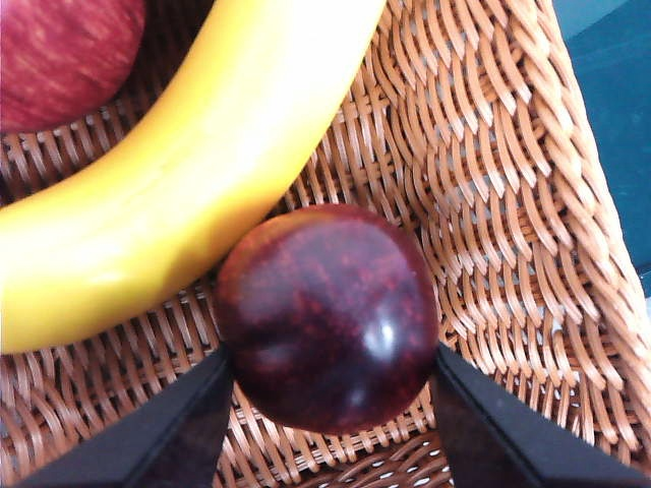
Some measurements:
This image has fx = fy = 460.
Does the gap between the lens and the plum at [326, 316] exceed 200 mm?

No.

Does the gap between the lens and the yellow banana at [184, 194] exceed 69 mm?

Yes.

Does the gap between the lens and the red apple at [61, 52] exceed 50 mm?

Yes.

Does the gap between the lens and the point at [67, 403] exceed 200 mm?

No.

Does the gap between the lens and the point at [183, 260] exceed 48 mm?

Yes.

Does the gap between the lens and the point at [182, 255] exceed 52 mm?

Yes.

